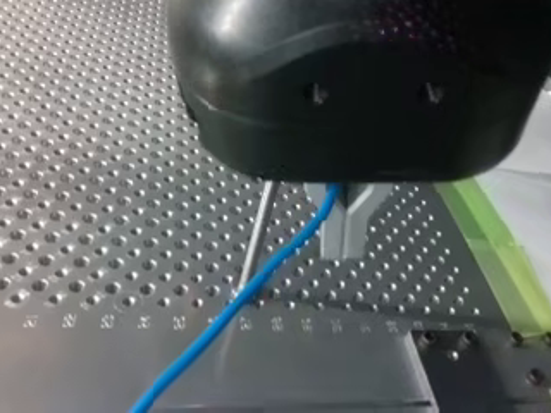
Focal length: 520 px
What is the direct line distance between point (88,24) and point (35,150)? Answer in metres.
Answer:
0.227 metres
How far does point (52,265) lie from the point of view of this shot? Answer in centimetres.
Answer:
32.6 centimetres, roughly.
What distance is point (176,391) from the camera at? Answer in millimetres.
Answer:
It's 280 millimetres away.
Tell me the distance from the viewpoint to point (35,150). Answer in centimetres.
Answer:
That's 40.3 centimetres.
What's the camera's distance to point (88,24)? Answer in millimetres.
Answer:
Point (88,24) sits about 572 millimetres away.
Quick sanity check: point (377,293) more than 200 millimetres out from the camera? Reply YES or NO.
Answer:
YES.
